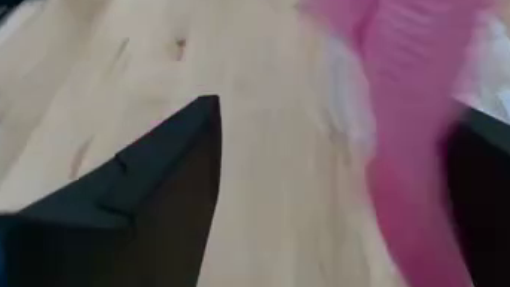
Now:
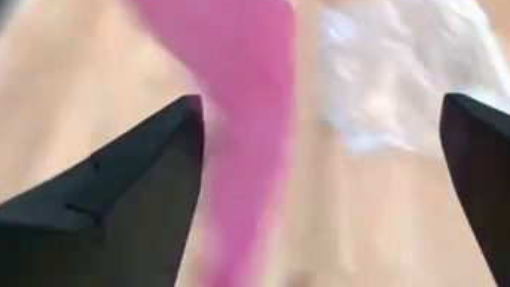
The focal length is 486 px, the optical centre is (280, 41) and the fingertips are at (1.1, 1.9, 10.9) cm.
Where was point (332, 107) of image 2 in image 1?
[345, 116]
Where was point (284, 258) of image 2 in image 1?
[302, 272]
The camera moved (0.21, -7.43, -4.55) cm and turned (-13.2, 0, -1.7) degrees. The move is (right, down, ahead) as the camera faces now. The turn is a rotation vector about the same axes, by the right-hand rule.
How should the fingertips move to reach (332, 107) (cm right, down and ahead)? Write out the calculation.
Same point in image 1: (345, 116)
Lens distortion: small
Corrected for the turn = (345, 116) rotated by (13.2, 0, 1.7) degrees = (344, 5)
Shift in y = 5 - 107 = -102 px
Pixels from centre = 5 - 41 = -36 px
Depth = (focal length · move down - pixels from centre · move ahead) / shift = (486 · (-7.43) - (-36) · (-4.55)) / (-102) = (-3610.98 - 163.8) / (-102) = -3774.78 / (-102) = 37.0 cm
Right of the camera = (x - centre x) · depth / focal length = (332 - 280) · 37.0 / 486 = 4.0 cm
Down from the camera = (y - centre y) · depth / focal length = (107 - 41) · 37.0 / 486 = 5.0 cm
Offset = (right, down, depth) - fingertips = (4.0, 5.0, 37.0) - (1.1, 1.9, 10.9) = (2.9, 3.1, 26.1) cm
Would the fingertips close on that exact spot? no
